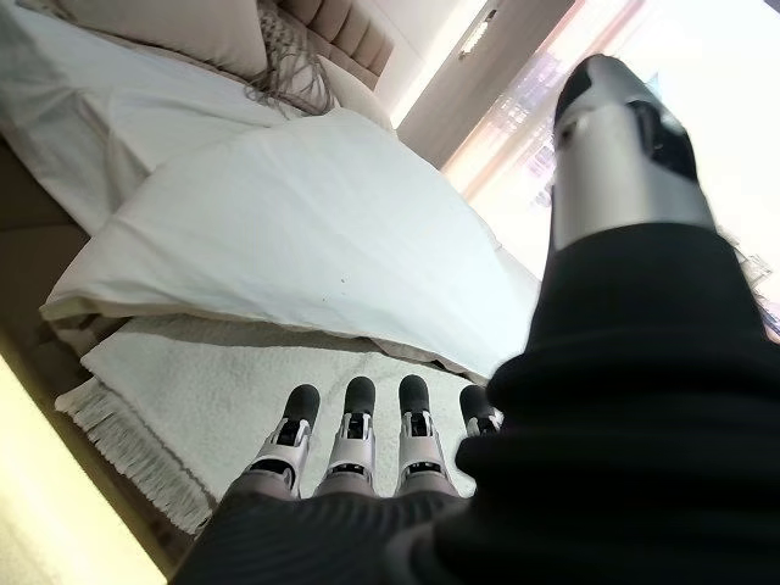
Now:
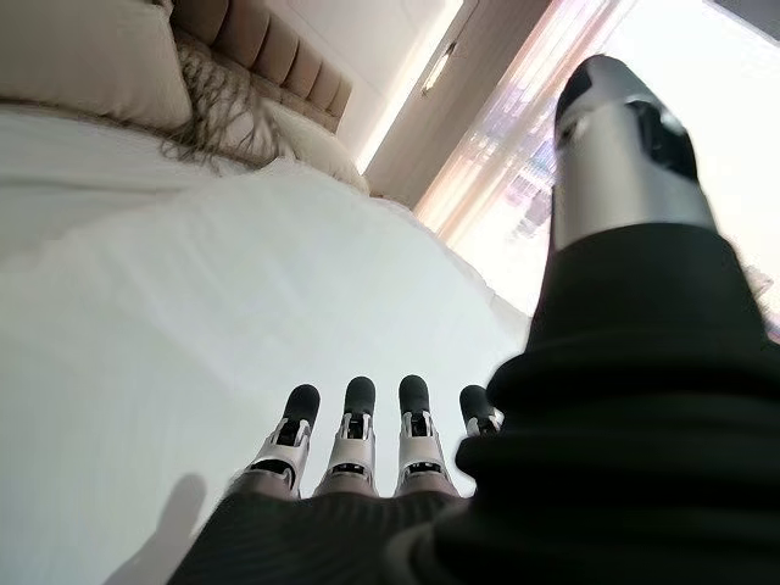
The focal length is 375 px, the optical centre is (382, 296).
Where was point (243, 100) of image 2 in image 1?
[305, 55]
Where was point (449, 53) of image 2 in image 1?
[488, 19]
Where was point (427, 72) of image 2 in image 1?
[465, 37]
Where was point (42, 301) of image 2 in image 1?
[237, 169]
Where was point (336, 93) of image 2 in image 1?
[379, 52]
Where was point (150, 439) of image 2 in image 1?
[296, 237]
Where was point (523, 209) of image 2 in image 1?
[543, 181]
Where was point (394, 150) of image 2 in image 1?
[426, 111]
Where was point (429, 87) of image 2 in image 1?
[466, 51]
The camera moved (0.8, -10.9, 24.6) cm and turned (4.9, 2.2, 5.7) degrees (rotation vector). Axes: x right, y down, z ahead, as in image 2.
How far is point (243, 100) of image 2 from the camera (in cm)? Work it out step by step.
Match in image 1: (305, 55)
Lens distortion: small
Without the rotation = (305, 55) rotated by (-4.9, -2.2, -5.7) degrees = (273, 105)
Shift in x = 273 - 243 = 30 px
Pixels from centre = 273 - 382 = -109 px
Depth = (focal length * move right - pixels from centre * move ahead) / shift = (375 * 0.8 - (-109) * 24.6) / 30 = (300 - (-2681.4)) / 30 = 2981.4 / 30 = 99.4 cm
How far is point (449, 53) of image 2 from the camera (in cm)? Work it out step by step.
Match in image 1: (488, 19)
Lens distortion: small
Without the rotation = (488, 19) rotated by (-4.9, -2.2, -5.7) degrees = (443, 60)
Shift in y = 60 - 53 = 7 px, too small to triangulate
Depth: about 215.3 cm
